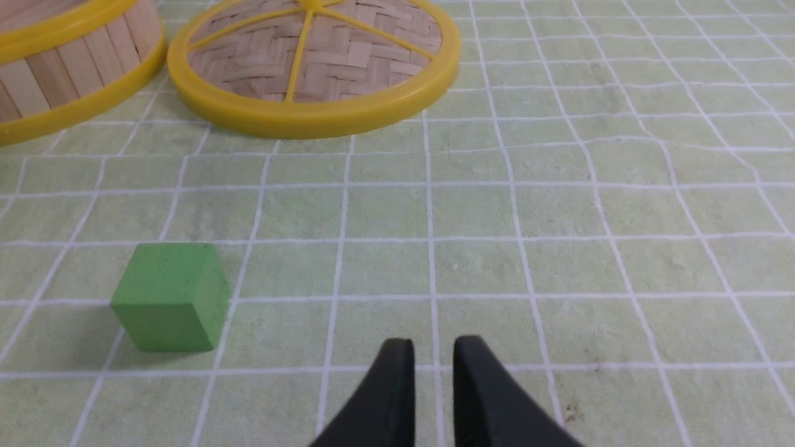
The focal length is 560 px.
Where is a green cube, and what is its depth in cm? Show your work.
Pixel: (169, 302)
Edges: (113, 297), (228, 297)
Apparent size = 228 - 113 = 115 px
Actual size ≈ 5.0 cm
Depth = focal length × actual size / apparent size = 560 × 5.0 / 115 = 24.3 cm
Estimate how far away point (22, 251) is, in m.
0.299
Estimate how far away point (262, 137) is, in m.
0.373
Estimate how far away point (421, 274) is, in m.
0.284
